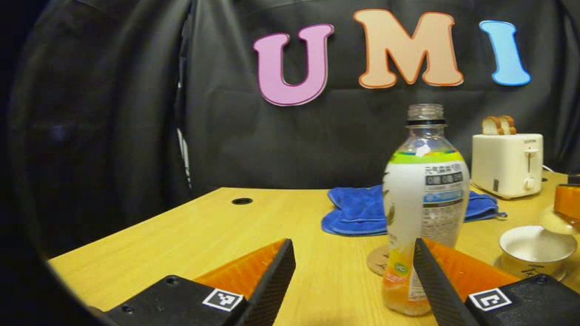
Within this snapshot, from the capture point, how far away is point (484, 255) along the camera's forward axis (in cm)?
19.3

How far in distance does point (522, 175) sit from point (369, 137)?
43.5 centimetres

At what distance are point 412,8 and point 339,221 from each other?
0.779m

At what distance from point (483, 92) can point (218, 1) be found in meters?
1.028

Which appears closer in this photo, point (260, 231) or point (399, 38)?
point (260, 231)

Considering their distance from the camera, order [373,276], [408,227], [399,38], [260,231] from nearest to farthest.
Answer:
[408,227], [373,276], [260,231], [399,38]

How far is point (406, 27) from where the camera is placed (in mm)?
568

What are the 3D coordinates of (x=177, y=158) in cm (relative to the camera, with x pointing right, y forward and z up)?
(-36.6, 70.8, 0.6)

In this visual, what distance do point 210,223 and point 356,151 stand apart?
0.458 metres

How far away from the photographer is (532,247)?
0.124m

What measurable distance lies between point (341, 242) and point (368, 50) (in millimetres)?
607

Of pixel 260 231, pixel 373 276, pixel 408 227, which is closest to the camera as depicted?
pixel 408 227

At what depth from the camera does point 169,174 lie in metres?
0.689

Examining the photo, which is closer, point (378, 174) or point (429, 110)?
point (429, 110)

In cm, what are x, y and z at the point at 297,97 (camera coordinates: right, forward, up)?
(1.7, 67.2, 21.5)

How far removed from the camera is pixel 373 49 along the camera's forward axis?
599 millimetres

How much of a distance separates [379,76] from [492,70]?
435mm

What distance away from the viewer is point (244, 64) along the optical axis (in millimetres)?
692

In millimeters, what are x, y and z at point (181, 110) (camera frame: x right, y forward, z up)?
(-366, 707, 178)

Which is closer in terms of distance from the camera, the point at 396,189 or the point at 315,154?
the point at 396,189

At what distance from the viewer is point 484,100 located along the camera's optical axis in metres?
0.561

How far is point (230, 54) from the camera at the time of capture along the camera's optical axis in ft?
2.261

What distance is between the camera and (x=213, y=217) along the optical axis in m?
0.445
